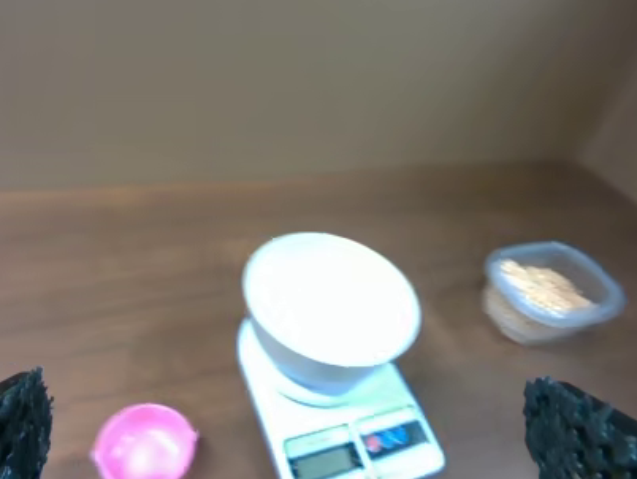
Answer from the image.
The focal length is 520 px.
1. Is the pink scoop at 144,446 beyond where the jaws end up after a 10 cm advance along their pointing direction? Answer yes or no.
Yes
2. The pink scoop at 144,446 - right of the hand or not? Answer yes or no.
No
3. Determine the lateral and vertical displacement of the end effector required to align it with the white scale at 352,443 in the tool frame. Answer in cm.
Right 4.8 cm and down 30.9 cm
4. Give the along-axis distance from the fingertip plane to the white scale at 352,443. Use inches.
Around 10.0 in
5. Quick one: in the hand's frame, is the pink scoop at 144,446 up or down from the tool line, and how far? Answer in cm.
Down 28.8 cm
